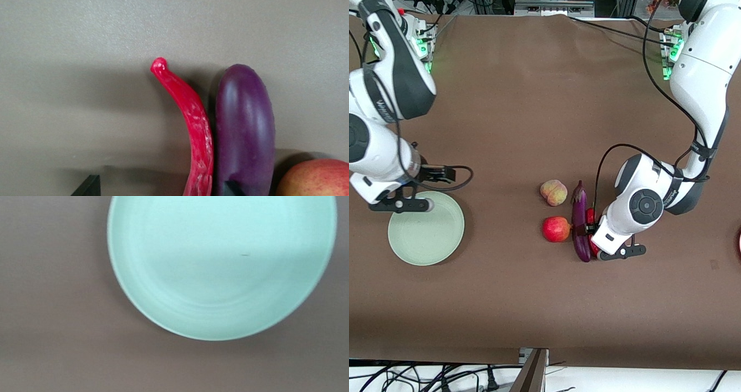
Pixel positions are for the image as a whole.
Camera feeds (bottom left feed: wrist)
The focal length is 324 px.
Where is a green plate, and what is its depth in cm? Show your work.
Pixel: (222, 223)
Edge pixels: (107, 225), (336, 225)
Size in the image = 336 − 107 = 229 px
Actual size ≈ 22.6 cm
Depth = focal length × actual size / size in the image = 324 × 22.6 / 229 = 32.0 cm
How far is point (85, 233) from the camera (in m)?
0.35
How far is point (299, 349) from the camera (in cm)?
38.6
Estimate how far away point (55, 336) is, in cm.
38.6
